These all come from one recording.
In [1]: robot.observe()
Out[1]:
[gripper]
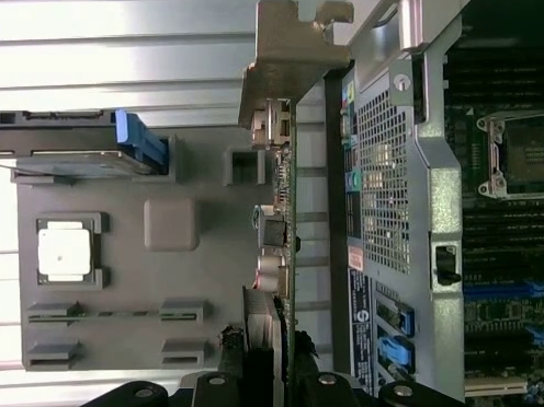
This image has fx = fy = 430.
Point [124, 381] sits 37.2 centimeters from the camera.
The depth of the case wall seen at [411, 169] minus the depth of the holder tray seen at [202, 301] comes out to -13.2 centimeters.
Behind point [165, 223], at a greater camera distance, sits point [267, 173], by 14.1 centimeters.
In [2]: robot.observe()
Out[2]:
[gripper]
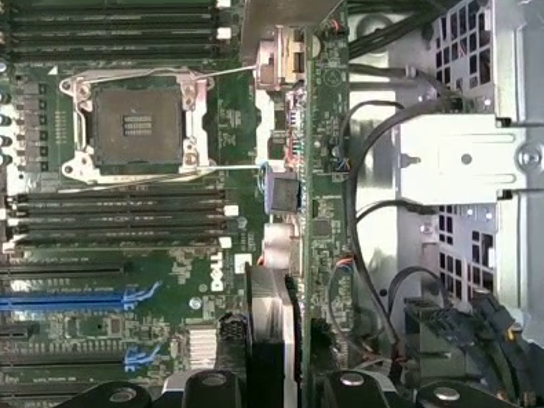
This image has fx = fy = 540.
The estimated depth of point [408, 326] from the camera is 33.1 centimeters.
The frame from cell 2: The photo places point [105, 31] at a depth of 35.1 centimeters.
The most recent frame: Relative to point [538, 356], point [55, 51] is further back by 4.9 centimeters.
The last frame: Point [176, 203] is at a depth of 36.1 centimeters.
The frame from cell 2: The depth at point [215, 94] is 35.8 centimeters.
